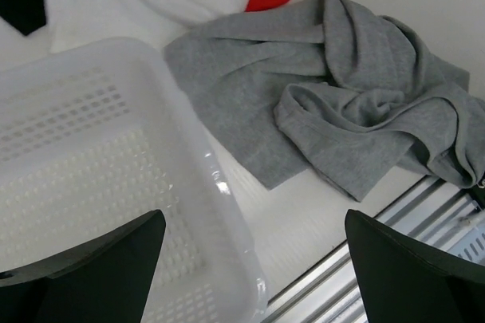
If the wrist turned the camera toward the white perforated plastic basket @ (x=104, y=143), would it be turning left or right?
left
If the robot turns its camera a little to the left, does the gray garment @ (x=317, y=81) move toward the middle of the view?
no
